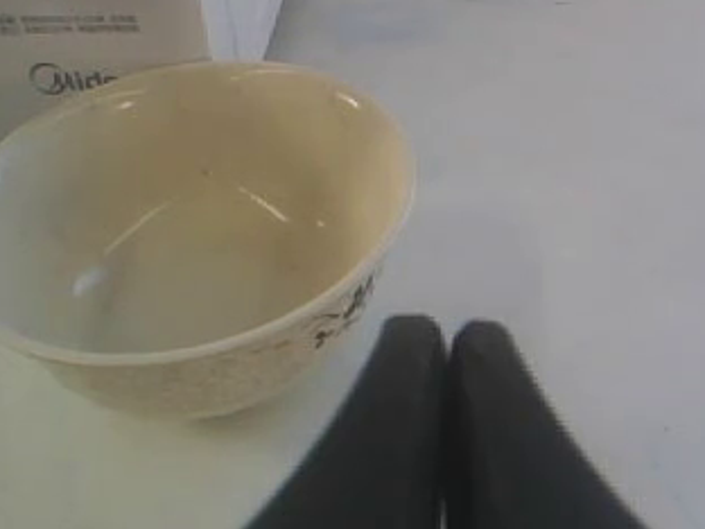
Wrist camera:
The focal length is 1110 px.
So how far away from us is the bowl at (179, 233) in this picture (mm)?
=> The bowl at (179, 233) sits about 378 millimeters away.
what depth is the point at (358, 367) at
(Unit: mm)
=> That's 345 millimeters.
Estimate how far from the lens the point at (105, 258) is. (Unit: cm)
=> Roughly 36.7 centimeters.
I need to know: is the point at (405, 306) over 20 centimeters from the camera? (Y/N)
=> Y
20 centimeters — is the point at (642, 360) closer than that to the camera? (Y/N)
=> N
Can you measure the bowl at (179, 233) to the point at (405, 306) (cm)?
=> roughly 7.9 centimeters
